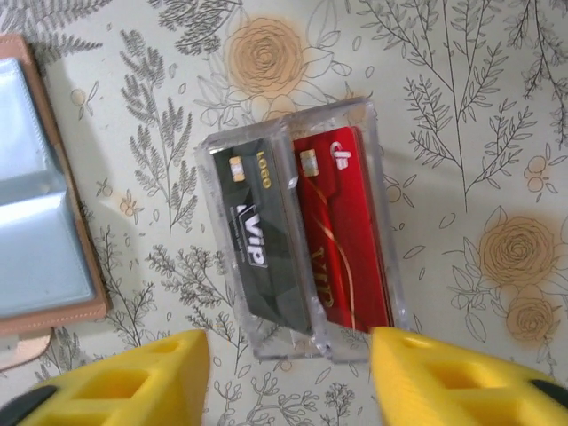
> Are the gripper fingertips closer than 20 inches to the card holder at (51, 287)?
yep
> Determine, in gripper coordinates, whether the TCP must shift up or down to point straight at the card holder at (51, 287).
down
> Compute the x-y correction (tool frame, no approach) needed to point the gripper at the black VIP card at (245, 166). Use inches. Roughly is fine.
1 inch to the left and 1 inch up
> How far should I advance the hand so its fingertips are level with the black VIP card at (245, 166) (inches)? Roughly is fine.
about 3 inches
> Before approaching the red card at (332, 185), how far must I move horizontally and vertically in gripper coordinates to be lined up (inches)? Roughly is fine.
right by 1 inch / up by 1 inch
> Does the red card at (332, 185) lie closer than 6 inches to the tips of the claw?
yep
